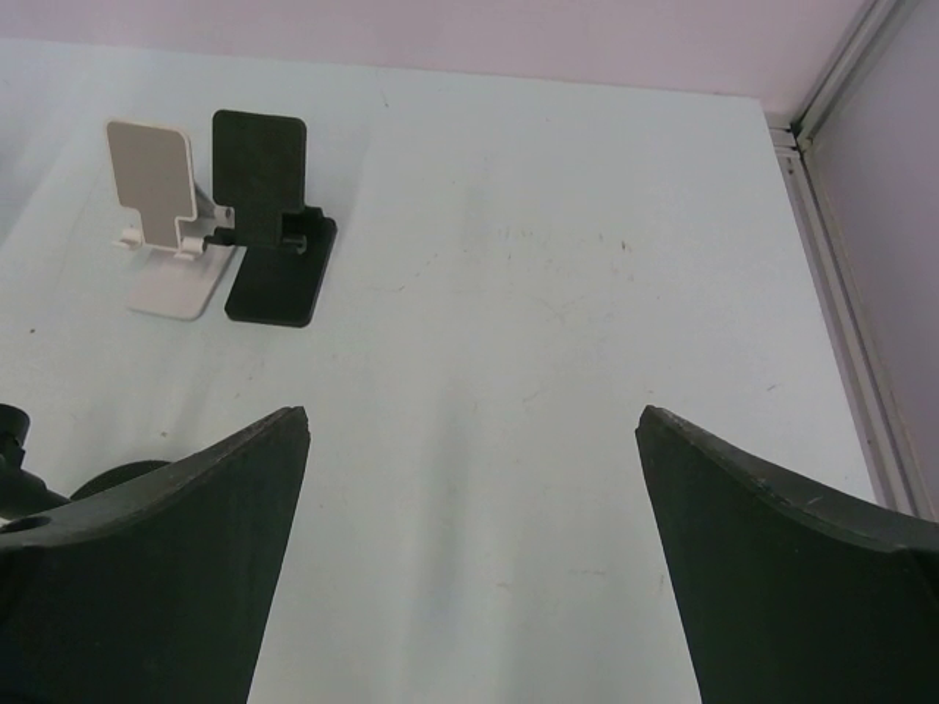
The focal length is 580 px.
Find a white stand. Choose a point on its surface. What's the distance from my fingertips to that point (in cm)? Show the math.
Where the fingertips would meet: pixel (471, 421), depth ~ 14.9 cm
White stand: pixel (151, 157), depth ~ 41.0 cm
Forward = object depth - fingertip depth = 41.0 - 14.9 = 26.1 cm
Right of the fingertips ~ -23.3 cm
Down from the fingertips ~ -16.0 cm
Straight-line distance = sqrt(forward**2 + right**2 + down**2) = sqrt(26.1**2 + (-23.3)**2 + (-16.0)**2) = 38.5 cm
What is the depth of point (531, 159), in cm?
56.5
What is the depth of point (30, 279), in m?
0.473
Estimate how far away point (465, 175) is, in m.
0.551
